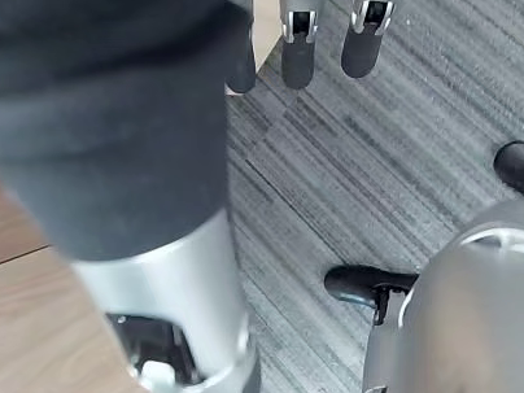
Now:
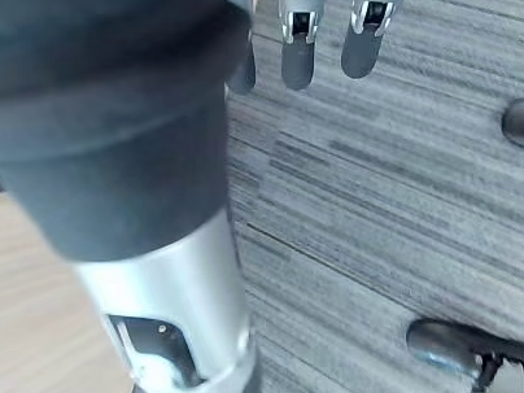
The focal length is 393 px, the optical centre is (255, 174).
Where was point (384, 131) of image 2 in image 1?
[395, 124]
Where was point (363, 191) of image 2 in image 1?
[356, 169]
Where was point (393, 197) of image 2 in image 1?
[379, 183]
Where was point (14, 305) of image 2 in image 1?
hidden
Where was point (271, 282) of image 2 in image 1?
[250, 215]
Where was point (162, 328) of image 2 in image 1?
on the gripper
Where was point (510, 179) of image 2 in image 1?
[480, 204]
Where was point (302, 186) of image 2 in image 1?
[306, 145]
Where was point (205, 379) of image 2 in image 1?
on the gripper
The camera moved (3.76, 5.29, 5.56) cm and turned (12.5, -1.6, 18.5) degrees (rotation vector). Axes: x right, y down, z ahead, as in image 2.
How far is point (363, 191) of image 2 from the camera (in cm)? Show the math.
Same point in image 1: (356, 169)
Lens distortion: small
Corrected for the turn = (356, 169) rotated by (-12.5, 1.6, -18.5) degrees = (376, 220)
Parallax in y = 220 − 191 = 29 px
Pixels from centre = 220 − 174 = 46 px
Depth = (focal length × move down − pixels from centre × move ahead) ÷ parallax = (393 × 5.29 − 46 × 5.56) ÷ 29 = (2078.97 − 255.76) ÷ 29 = 1823.21 ÷ 29 = 62.9 cm
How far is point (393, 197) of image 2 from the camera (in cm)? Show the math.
Same point in image 1: (379, 183)
Lens distortion: small
Corrected for the turn = (379, 183) rotated by (-12.5, 1.6, -18.5) degrees = (404, 226)
Parallax in y = 226 − 197 = 29 px
Pixels from centre = 226 − 174 = 52 px
Depth = (focal length × move down − pixels from centre × move ahead) ÷ parallax = (393 × 5.29 − 52 × 5.56) ÷ 29 = (2078.97 − 289.12) ÷ 29 = 1789.85 ÷ 29 = 61.7 cm
